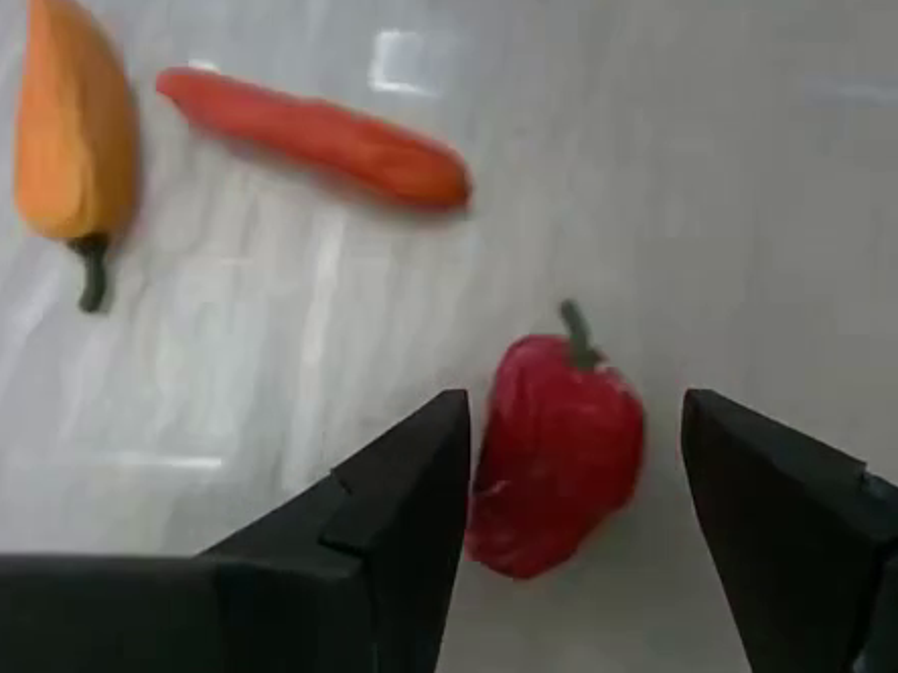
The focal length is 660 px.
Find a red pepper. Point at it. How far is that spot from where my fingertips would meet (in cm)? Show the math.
Where the fingertips would meet: pixel (578, 431), depth: about 11.0 cm
Red pepper: pixel (560, 461), depth: about 10.3 cm
Ahead = object depth - fingertip depth = 10.3 - 11.0 = -0.7 cm
Right of the fingertips: about -0.3 cm
Down from the fingertips: about 0.3 cm
Straight-line distance = sqrt(ahead^2 + right^2 + down^2) = sqrt((-0.7)^2 + (-0.3)^2 + 0.3^2) = 0.8 cm
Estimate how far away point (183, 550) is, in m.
0.111
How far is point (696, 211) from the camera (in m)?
0.132
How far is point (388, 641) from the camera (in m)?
0.064
